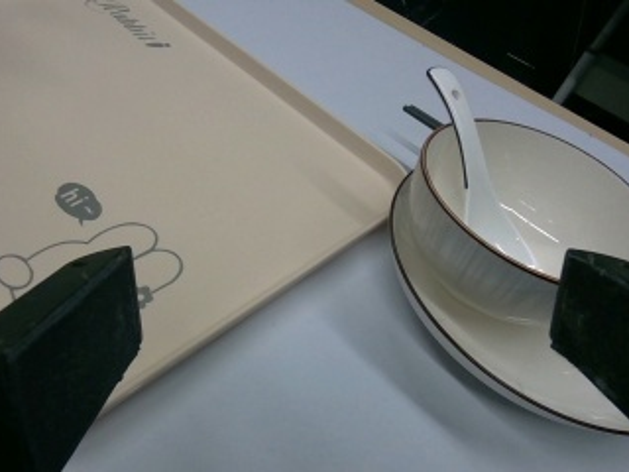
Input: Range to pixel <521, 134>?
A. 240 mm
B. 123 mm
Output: A.
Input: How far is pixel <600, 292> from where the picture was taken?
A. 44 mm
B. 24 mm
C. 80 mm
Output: C.
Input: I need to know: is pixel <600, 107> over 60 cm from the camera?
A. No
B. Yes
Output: B.
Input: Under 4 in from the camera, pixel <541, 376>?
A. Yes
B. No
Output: B.
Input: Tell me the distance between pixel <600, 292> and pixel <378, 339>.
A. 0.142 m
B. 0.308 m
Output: A.
